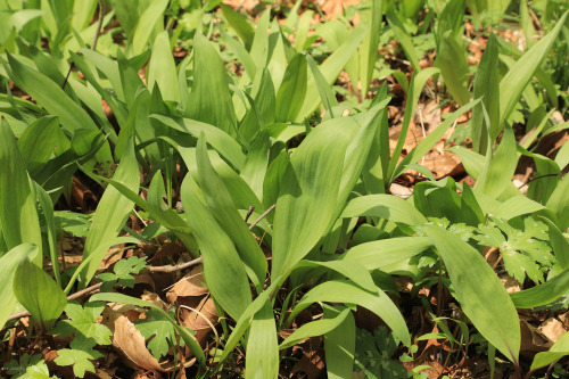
Input: What is the distance between the camera and the curled dry leaf at (133, 345) in mm? A rough figure will do. Format: JSON
Output: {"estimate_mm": 784}
Input: The clump of leaves at (519, 247): less than 390 mm from camera? Format: JSON
Output: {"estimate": false}
Input: is the small twig at (68, 298) closer than 1700 mm to the camera
Format: JSON
Output: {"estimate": true}
Input: which one is more distant pixel (290, 97) or the clover-like leaf at (84, 323)
Format: JSON
Output: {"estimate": "pixel (290, 97)"}
Input: Which of the two, pixel (274, 173) or pixel (269, 103), is further from the camera? Format: JSON
Output: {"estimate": "pixel (269, 103)"}
Input: Range to the broad green leaf at (307, 196) in mm? A rough figure will do. Format: JSON
Output: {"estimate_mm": 765}
Input: What is the distance between the camera and pixel (254, 197) in mm? A rough figure will do. Format: JSON
Output: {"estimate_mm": 820}
Input: Let me check the distance from the curled dry leaf at (133, 345) to the clover-like leaf at (84, 323). Use mm. A rough figure will do. Format: JSON
Output: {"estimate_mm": 50}
